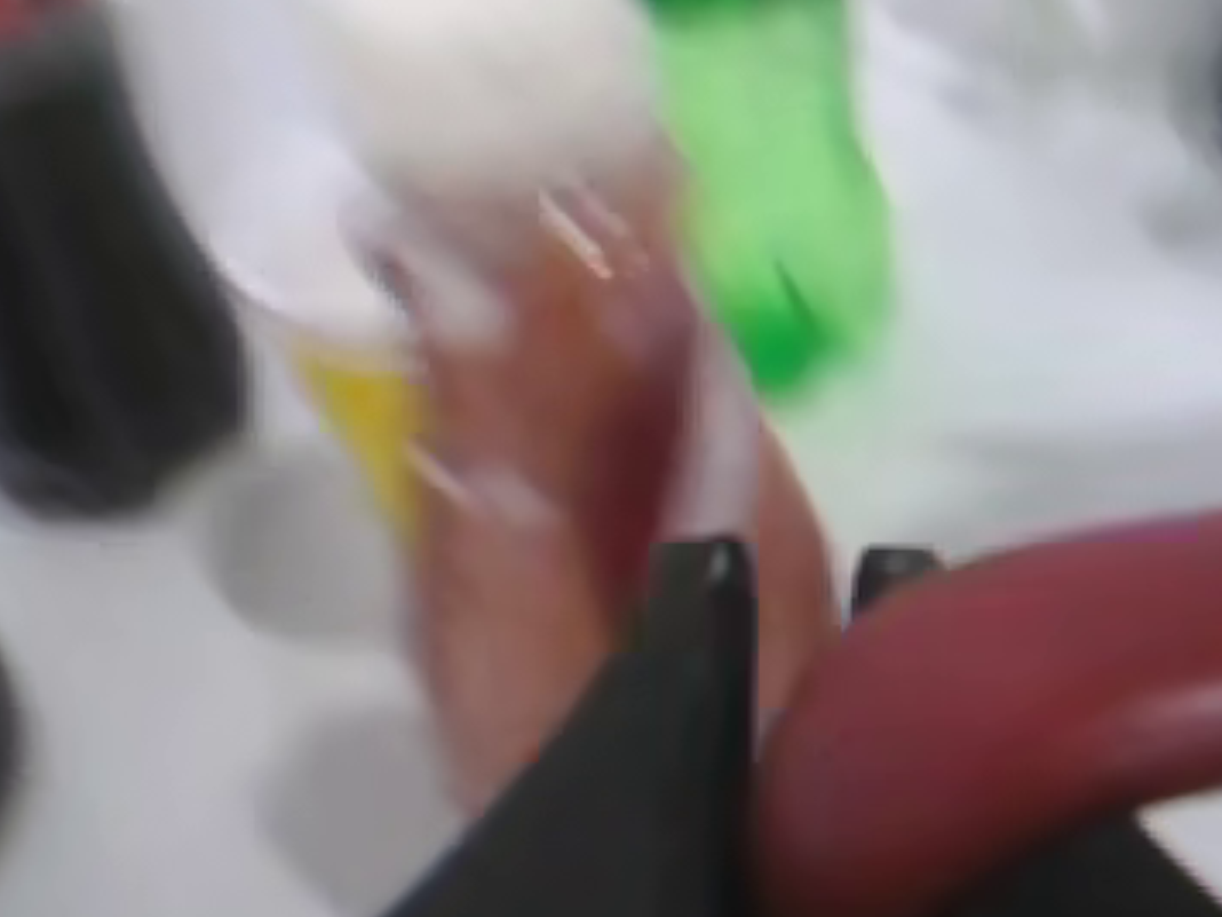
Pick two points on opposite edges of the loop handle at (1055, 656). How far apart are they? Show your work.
True size ≈ 1.2 cm
Edges: (1017, 551), (1111, 809)
Apparent size = √((1111 - 1017)² + (809 - 551)²) = 275 px
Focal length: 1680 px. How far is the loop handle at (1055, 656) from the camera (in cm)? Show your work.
Depth = focal length × true size / apparent size = 1680 × 1.2 / 275 = 7.3 cm
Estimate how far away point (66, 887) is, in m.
0.282
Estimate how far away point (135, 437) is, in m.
0.354
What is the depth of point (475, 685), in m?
0.198
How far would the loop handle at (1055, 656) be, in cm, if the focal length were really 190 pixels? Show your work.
Depth = focal length × true size / apparent size = 190 × 1.2 / 275 = 0.8 cm
